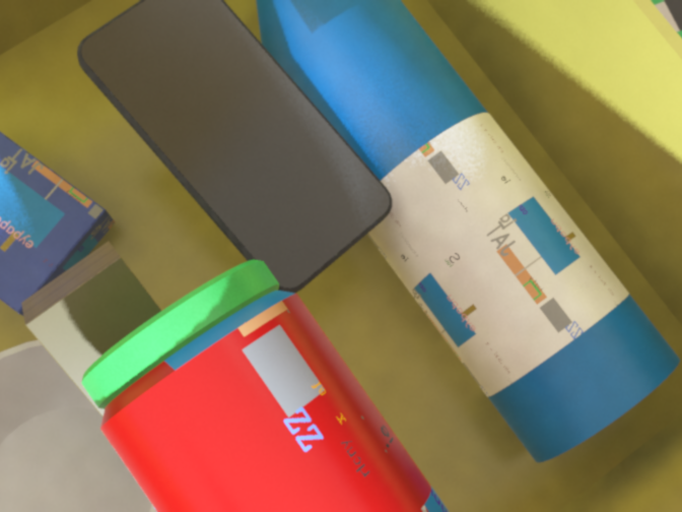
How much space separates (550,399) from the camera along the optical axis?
43.4 cm

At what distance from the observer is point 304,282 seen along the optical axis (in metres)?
0.431

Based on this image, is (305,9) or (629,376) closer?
(629,376)

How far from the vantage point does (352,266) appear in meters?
0.523

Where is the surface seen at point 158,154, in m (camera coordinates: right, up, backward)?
(-0.083, 0.046, -0.432)

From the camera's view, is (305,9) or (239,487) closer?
(239,487)

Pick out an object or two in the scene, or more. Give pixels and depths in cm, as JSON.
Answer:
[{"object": "box", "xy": [8, 218], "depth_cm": 49.4}, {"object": "phone", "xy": [236, 134], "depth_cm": 44.0}, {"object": "jar", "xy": [249, 409], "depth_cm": 32.2}]

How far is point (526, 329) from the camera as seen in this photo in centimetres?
43.4

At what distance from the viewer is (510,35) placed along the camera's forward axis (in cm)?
49.3

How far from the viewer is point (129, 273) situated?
0.396m

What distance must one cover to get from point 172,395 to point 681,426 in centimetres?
28.9

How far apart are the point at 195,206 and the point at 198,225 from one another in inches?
0.42

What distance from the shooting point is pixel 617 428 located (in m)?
0.509

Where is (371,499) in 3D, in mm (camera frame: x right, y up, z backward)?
(11, -85, -327)

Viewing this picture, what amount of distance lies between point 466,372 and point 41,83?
0.950 ft

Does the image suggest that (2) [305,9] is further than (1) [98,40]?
Yes

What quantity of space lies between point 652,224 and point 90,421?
0.304 meters

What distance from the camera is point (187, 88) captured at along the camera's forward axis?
0.440 metres
